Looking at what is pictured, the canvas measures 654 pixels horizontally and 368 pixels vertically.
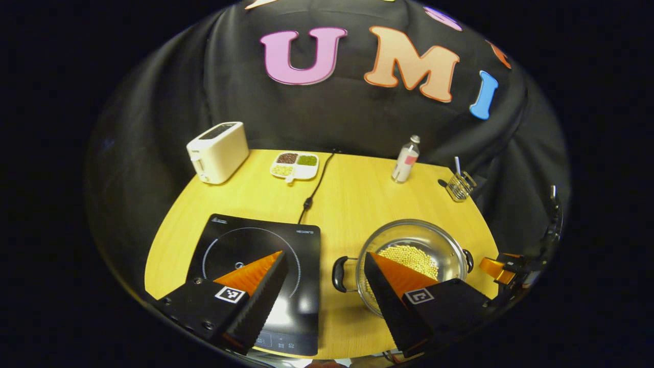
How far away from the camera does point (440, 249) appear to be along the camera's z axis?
29.1 cm

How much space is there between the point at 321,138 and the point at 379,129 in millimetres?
234

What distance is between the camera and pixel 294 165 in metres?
0.565

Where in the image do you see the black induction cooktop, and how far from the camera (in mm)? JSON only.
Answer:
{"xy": [255, 245], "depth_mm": 277}

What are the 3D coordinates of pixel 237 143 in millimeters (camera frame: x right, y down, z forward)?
(-326, -175, 513)

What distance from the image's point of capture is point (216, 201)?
42.1cm

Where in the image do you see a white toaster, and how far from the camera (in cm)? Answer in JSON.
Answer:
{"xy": [217, 151], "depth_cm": 41.4}

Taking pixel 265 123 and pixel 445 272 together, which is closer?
pixel 445 272

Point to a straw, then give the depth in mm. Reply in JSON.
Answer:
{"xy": [458, 165], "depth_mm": 480}

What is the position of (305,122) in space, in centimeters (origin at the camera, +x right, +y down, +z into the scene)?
(-8.1, -27.3, 57.5)

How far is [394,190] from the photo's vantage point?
0.520 metres

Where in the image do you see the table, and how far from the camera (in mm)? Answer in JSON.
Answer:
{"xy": [357, 199], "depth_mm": 474}

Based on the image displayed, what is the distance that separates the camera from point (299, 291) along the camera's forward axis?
223 mm

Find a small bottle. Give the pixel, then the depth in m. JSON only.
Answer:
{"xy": [405, 158], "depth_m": 0.470}

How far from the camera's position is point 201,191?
0.443m

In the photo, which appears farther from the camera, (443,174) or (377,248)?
(443,174)

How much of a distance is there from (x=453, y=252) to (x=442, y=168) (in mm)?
562

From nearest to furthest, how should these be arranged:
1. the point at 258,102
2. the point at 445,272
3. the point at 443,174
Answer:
the point at 445,272 < the point at 258,102 < the point at 443,174

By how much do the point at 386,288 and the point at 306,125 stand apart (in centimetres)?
61.5

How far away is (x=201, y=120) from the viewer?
20.18 inches

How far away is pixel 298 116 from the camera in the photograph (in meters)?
0.557

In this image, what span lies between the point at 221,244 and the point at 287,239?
0.141 meters

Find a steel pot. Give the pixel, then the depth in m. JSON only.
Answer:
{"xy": [414, 240], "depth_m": 0.326}
